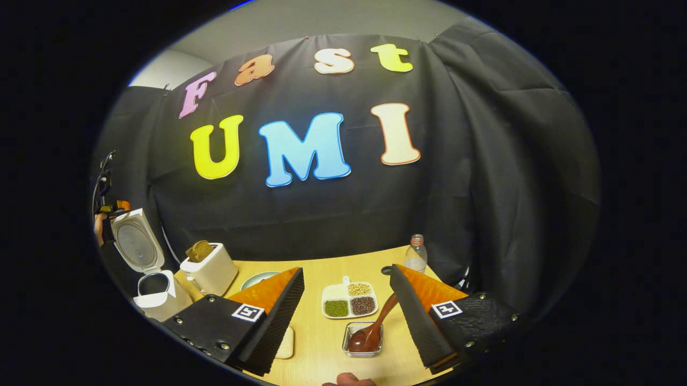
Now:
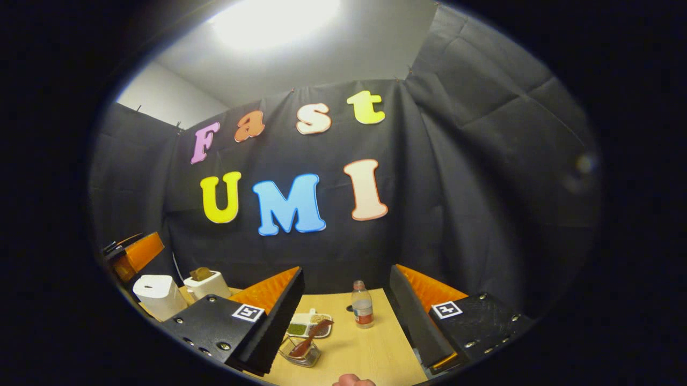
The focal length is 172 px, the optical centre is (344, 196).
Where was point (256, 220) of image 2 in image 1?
[263, 169]
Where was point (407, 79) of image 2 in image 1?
[432, 42]
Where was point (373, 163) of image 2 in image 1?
[404, 107]
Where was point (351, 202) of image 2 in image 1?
[380, 145]
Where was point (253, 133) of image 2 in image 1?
[259, 74]
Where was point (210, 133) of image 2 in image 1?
[204, 83]
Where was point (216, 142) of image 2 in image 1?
[210, 90]
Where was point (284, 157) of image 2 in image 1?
[299, 95]
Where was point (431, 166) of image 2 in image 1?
[461, 120]
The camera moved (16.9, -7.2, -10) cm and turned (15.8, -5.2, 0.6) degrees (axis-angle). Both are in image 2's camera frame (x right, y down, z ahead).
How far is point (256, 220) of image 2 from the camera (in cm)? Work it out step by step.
In image 1: (263, 169)
Lens distortion: too large to triangulate
Estimated depth: about 76.2 cm
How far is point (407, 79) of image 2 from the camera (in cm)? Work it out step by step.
In image 1: (432, 42)
Lens distortion: too large to triangulate
Estimated depth: about 79.3 cm
